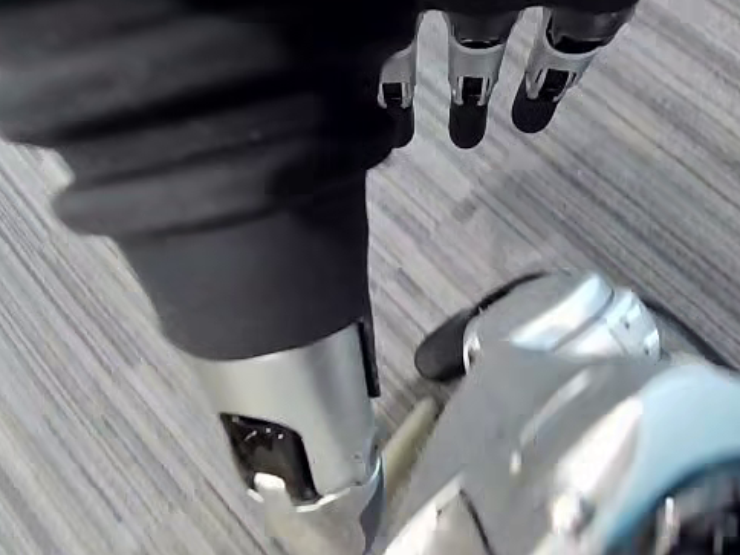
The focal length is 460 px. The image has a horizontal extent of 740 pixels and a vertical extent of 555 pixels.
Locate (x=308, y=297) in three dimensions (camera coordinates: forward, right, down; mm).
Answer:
(99, -13, 4)

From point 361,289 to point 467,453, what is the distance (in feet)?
0.301

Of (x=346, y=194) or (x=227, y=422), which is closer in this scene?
(x=346, y=194)

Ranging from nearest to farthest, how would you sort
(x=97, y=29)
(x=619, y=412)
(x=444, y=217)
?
(x=97, y=29)
(x=619, y=412)
(x=444, y=217)

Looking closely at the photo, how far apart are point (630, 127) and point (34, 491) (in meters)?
1.027

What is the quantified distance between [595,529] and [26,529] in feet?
3.120

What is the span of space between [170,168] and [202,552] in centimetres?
75.7

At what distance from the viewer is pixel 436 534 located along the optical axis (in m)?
0.145

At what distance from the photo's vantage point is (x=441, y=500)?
156 millimetres

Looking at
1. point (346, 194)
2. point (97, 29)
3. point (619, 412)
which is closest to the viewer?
point (97, 29)

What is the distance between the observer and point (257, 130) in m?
0.073

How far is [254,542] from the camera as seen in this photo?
0.661 metres

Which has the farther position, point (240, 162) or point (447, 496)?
point (447, 496)

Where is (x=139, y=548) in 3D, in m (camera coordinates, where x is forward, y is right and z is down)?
(0.711, -0.335, 0.396)

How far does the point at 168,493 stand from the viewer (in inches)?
27.72

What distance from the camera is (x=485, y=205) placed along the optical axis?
0.595 meters

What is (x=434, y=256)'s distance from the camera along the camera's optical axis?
24.04 inches

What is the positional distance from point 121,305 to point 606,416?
30.44 inches

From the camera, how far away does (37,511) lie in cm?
76.7

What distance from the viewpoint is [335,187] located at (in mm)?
86

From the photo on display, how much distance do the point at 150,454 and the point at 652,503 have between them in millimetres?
754

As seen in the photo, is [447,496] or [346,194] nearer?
[346,194]

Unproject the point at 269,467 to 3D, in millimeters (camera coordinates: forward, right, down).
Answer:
(128, -27, 51)
